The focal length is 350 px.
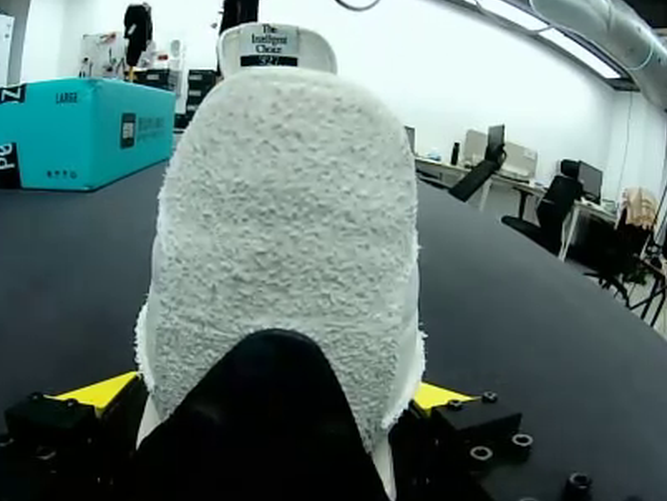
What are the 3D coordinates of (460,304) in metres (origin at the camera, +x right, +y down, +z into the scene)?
(0.102, 0.042, 0.264)

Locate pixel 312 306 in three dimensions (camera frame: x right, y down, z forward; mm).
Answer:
(-4, 11, 68)

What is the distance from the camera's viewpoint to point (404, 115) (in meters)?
3.23

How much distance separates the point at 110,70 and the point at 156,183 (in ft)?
10.94

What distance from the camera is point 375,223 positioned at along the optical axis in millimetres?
69

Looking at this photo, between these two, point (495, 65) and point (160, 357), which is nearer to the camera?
point (160, 357)

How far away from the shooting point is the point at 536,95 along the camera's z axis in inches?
131.65

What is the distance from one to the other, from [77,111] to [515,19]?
4073 millimetres

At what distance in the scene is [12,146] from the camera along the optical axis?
1.053ft

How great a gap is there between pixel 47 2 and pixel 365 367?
415.6cm

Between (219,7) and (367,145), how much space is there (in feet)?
11.80

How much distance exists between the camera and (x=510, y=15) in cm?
274.2

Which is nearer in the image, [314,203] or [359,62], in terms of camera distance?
[314,203]

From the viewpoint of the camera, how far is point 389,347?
73 millimetres

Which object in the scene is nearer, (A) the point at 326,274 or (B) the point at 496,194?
(A) the point at 326,274

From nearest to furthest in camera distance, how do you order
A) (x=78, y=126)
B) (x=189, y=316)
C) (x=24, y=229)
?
(x=189, y=316) → (x=24, y=229) → (x=78, y=126)

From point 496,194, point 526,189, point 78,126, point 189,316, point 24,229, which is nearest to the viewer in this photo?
point 189,316

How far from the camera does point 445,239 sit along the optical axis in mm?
434

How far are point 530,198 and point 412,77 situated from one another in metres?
1.86

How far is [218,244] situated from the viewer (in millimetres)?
64

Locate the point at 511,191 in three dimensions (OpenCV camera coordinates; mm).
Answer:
(2026, -634, 3536)

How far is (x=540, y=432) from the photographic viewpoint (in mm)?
139
